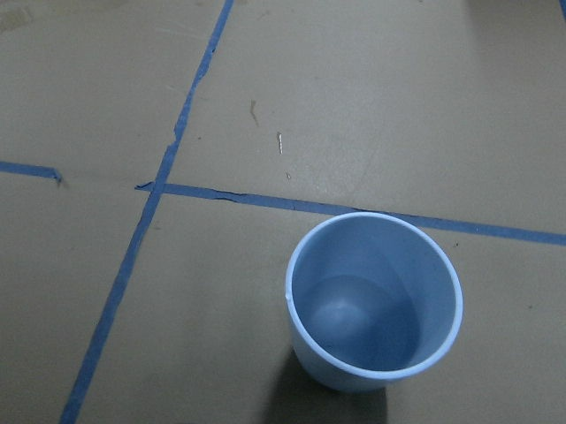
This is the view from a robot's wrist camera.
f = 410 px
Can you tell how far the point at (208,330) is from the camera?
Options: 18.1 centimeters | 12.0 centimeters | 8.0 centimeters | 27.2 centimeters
27.2 centimeters

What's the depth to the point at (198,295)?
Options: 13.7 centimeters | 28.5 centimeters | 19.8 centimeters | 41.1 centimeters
28.5 centimeters

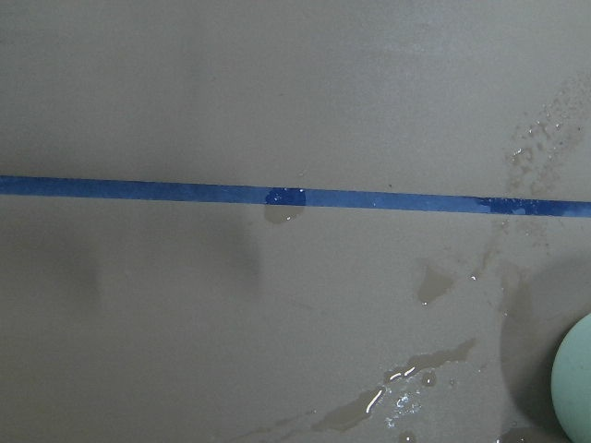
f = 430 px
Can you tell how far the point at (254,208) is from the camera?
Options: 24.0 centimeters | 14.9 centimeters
24.0 centimeters

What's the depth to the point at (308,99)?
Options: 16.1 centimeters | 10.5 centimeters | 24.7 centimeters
24.7 centimeters

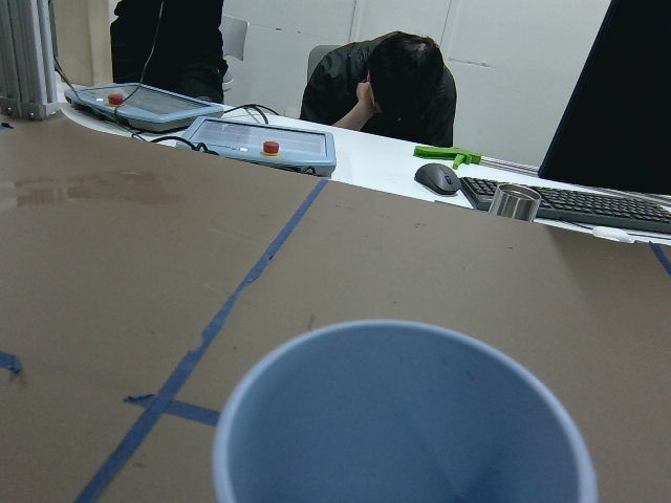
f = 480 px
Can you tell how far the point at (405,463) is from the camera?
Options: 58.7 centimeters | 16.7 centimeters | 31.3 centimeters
16.7 centimeters

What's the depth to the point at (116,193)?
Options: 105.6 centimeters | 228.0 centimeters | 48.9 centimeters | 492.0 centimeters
48.9 centimeters

